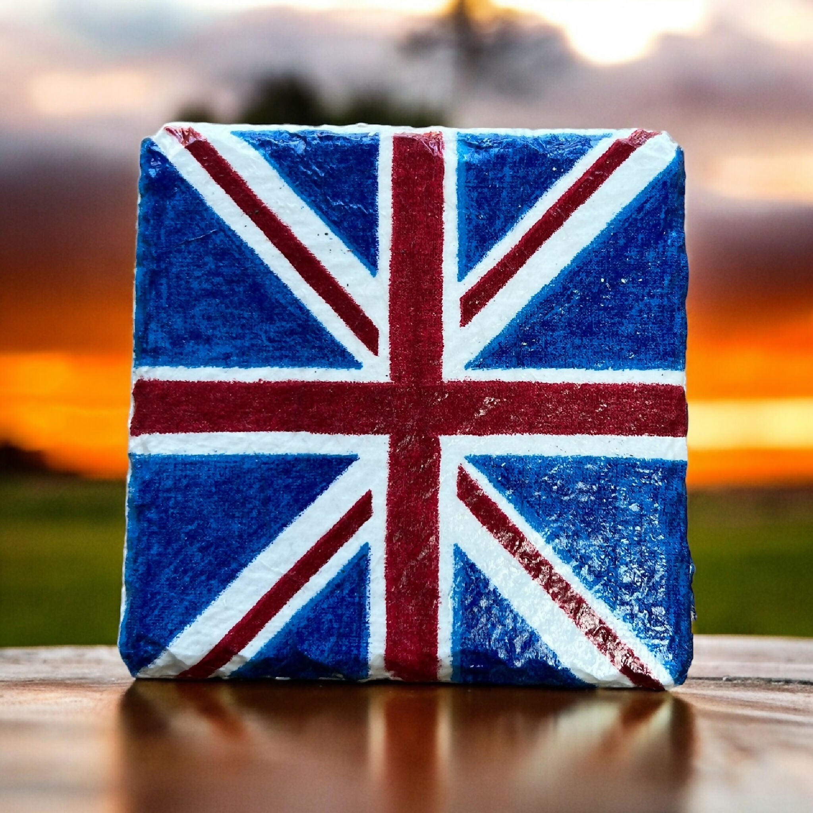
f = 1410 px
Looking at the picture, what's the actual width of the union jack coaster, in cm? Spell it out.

Twelve centimetres.

